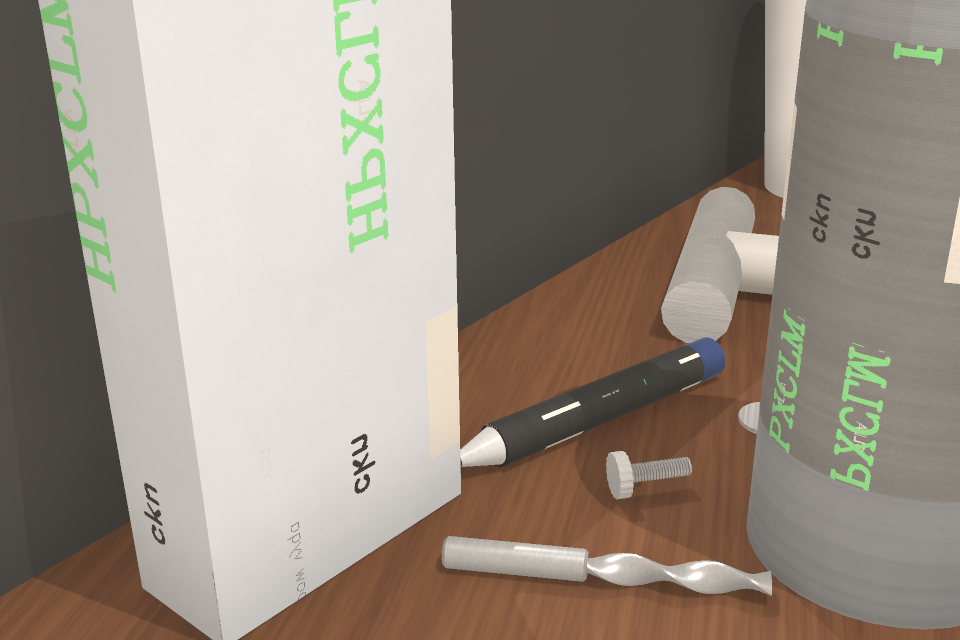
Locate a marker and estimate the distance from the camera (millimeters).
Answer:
(593, 404), 378 millimeters

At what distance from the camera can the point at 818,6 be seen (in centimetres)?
25.9

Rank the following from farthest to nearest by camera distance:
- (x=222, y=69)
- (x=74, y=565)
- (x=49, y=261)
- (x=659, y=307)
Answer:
1. (x=659, y=307)
2. (x=74, y=565)
3. (x=49, y=261)
4. (x=222, y=69)

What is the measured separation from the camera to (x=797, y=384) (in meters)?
0.290

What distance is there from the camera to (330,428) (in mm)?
298

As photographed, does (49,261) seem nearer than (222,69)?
No

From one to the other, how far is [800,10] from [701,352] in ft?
0.711

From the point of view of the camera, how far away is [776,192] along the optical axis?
590 mm

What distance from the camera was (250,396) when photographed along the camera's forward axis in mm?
273

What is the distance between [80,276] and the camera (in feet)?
1.001

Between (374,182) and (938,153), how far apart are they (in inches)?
5.15

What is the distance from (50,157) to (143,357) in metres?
0.062

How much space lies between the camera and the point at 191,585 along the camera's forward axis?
292 millimetres

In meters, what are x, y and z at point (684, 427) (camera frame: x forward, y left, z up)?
(0.387, -0.070, -0.037)

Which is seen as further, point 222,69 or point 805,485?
point 805,485

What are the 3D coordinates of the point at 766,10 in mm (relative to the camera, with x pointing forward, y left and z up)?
(562, -141, 153)

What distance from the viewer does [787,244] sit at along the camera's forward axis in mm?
287

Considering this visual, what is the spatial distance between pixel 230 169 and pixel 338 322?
5.5cm
